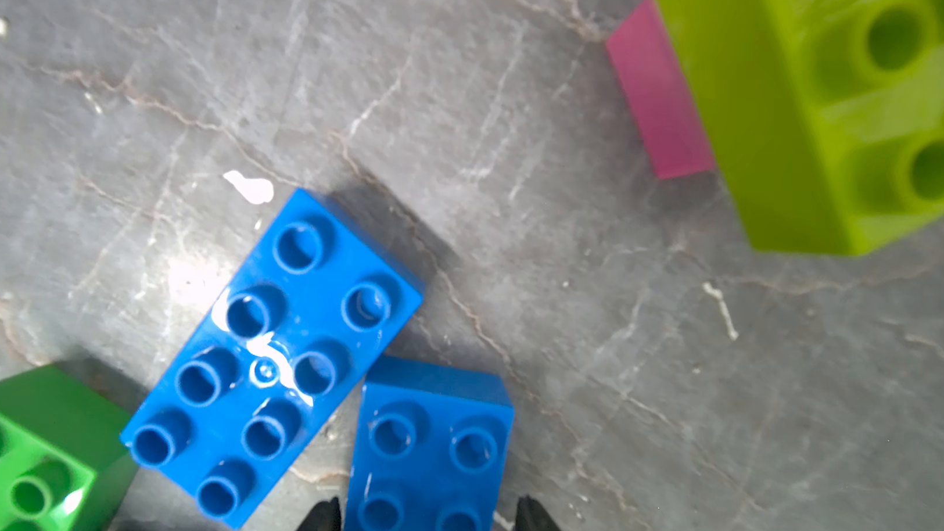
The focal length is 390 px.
To start with the rightmost of the two items in the image, which should the arm pick up, the lime brick at (847, 101) or the blue oblong brick at (430, 462)?
[A] the blue oblong brick
[B] the lime brick
B

Is the right half of the image free of the lime brick at (847, 101)?
[A] yes
[B] no
B

Pulled directly away from the camera, would the lime brick at (847, 101) lead the way ahead of the blue oblong brick at (430, 462)?
[A] yes
[B] no
B

